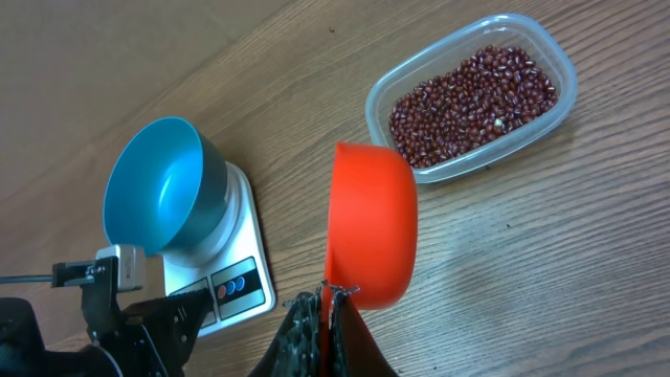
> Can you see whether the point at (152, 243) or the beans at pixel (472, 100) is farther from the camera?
the point at (152, 243)
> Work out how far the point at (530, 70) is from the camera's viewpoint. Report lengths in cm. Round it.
approximately 28 centimeters
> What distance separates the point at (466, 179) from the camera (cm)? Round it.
approximately 33 centimeters
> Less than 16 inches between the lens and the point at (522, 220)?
yes
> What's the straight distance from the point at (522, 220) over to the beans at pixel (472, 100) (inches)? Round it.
approximately 5 inches
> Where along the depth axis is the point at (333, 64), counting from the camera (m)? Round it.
approximately 0.45 meters
